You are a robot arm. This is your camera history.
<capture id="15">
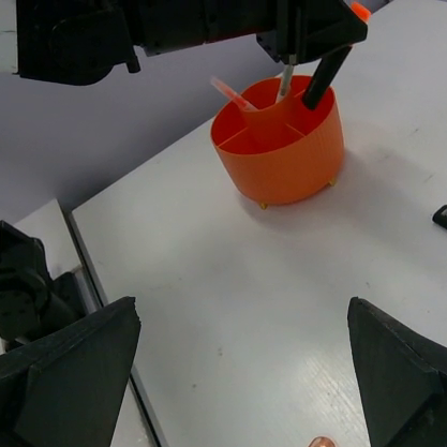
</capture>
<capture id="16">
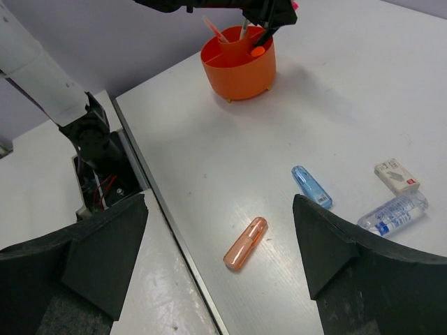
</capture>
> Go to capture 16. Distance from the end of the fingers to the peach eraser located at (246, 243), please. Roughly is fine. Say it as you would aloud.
two hundred fifty-three millimetres
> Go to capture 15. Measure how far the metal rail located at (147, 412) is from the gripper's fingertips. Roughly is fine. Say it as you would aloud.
three hundred six millimetres
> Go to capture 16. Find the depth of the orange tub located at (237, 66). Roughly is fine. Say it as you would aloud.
four hundred ninety-eight millimetres
